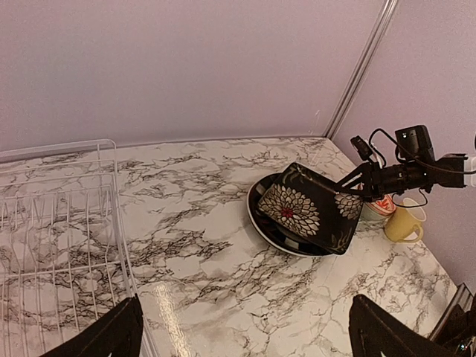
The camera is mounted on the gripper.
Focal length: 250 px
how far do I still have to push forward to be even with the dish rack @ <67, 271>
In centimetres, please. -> 16.4cm
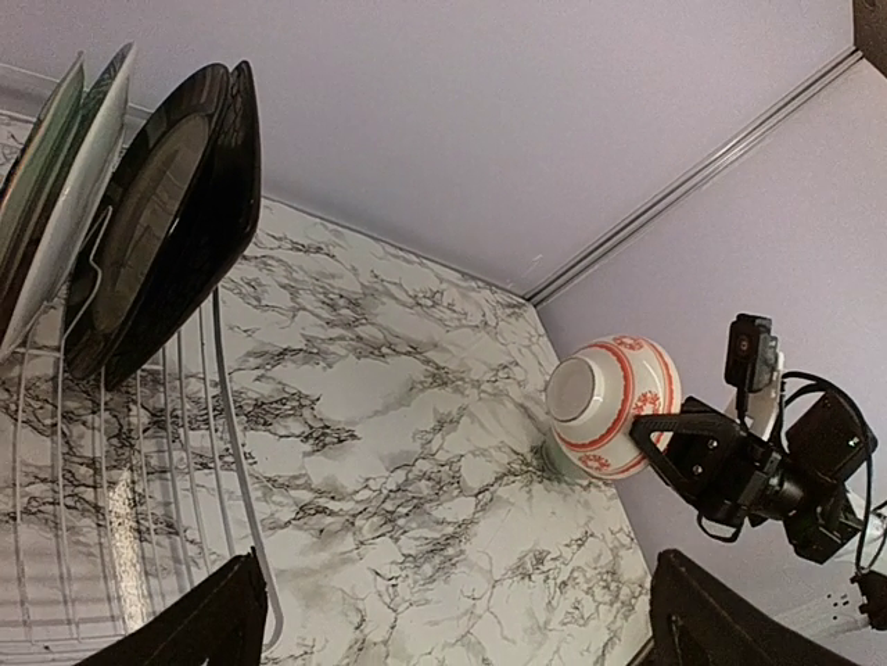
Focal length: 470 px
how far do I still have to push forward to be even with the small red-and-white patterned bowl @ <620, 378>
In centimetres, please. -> 20.8cm
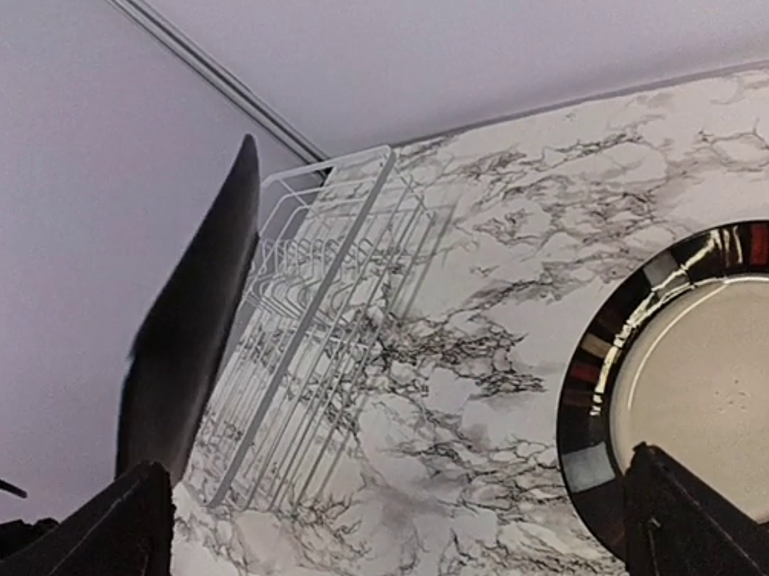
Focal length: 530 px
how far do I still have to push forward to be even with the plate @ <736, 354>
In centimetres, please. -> 14.1cm
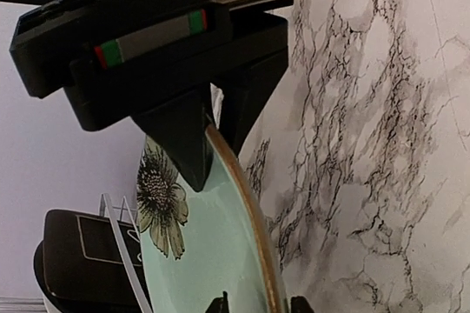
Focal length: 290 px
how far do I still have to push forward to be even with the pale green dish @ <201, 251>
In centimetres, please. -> 5.1cm
